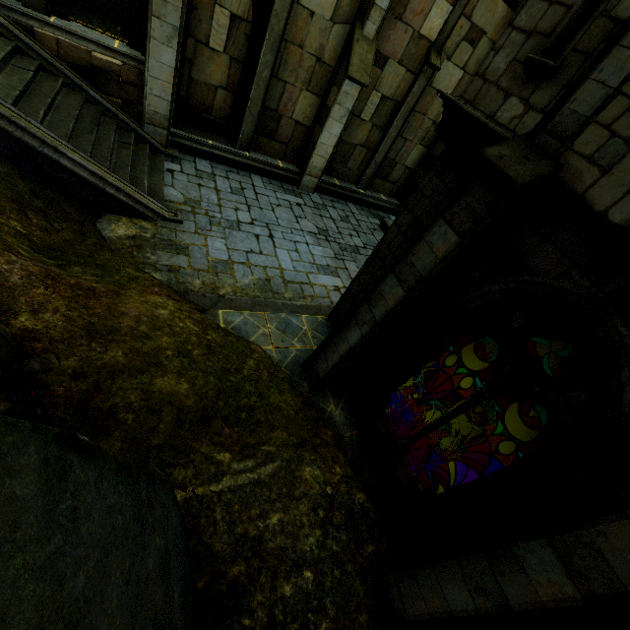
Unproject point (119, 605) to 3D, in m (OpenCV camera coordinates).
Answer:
(-1.21, 1.81, 1.96)

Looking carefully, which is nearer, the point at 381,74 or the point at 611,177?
the point at 611,177

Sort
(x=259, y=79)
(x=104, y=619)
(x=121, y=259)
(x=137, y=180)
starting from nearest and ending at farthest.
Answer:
(x=104, y=619), (x=121, y=259), (x=137, y=180), (x=259, y=79)

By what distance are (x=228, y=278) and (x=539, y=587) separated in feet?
25.5

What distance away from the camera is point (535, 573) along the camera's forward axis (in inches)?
119

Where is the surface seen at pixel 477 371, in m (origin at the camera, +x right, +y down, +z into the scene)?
(5.19, 1.80, 10.03)

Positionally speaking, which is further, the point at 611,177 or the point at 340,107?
the point at 340,107

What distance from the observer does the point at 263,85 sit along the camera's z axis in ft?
36.4

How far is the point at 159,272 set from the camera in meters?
7.44

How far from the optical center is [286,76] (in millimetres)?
11367

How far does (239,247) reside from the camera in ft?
30.7

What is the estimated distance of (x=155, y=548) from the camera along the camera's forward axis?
2.63 metres

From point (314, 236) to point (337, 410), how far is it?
7.06m

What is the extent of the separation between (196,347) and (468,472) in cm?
653

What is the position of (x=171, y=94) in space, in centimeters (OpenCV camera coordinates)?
(-454, -697, 998)

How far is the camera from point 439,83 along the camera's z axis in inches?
515

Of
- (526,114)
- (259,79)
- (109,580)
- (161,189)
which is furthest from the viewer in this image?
(259,79)

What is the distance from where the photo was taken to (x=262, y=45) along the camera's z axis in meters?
10.3

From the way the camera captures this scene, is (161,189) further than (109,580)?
Yes

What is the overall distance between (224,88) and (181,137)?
230 cm

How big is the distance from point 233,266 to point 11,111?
5289 millimetres

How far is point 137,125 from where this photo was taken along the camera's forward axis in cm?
1030

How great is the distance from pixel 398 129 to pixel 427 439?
505 inches
